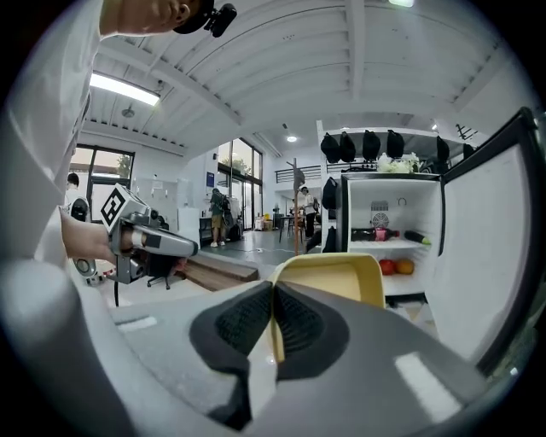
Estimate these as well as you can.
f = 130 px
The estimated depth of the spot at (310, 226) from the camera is 377 centimetres.
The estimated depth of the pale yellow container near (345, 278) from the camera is 15 centimetres.
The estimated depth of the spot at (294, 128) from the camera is 470 centimetres.
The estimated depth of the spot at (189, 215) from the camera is 263 centimetres.
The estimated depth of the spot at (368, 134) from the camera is 84 centimetres.
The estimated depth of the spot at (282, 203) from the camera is 609 centimetres.
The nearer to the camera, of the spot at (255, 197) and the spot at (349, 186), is the spot at (349, 186).
